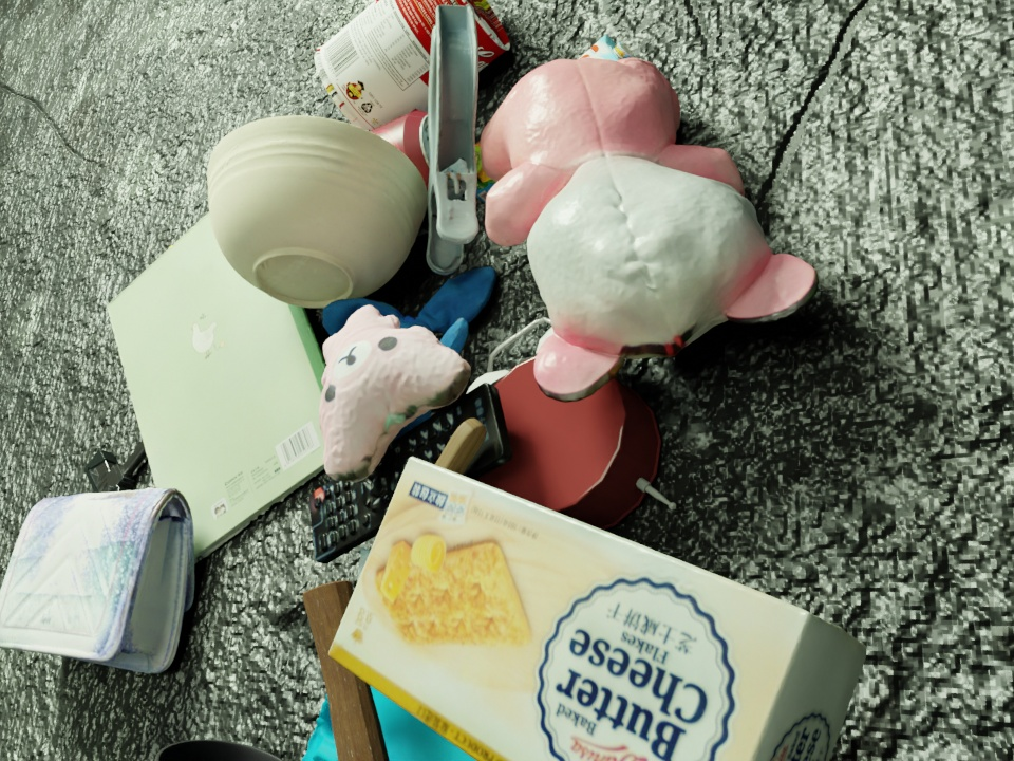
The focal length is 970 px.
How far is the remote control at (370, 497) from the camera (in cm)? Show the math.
Opposite edges: (310, 525), (504, 416)
Real size across the line of sight ≈ 12.5 cm
Size in pixels = sqrt((504 - 310)^2 + (525 - 416)^2) = 223 px
Distance from the camera = focal length * real size / size in pixels = 970 * 12.5 / 223 = 54.4 cm
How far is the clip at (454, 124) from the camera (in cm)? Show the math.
Opposite edges: (449, 5), (451, 273)
Real size across the line of sight ≈ 16.3 cm
Size in pixels = sqrt((451 - 449)^2 + (273 - 5)^2) = 268 px
Distance from the camera = focal length * real size / size in pixels = 970 * 16.3 / 268 = 59.0 cm
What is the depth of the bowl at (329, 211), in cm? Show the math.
Opposite edges: (208, 209), (426, 209)
Real size across the line of sight ≈ 14.5 cm
Size in pixels = 426 - 208 = 218 px
Distance from the camera = focal length * real size / size in pixels = 970 * 14.5 / 218 = 64.5 cm
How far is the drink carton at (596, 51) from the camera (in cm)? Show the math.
Opposite edges: (477, 174), (616, 39)
Real size across the line of sight ≈ 12.5 cm
Size in pixels = sqrt((616 - 477)^2 + (174 - 39)^2) = 194 px
Distance from the camera = focal length * real size / size in pixels = 970 * 12.5 / 194 = 62.5 cm
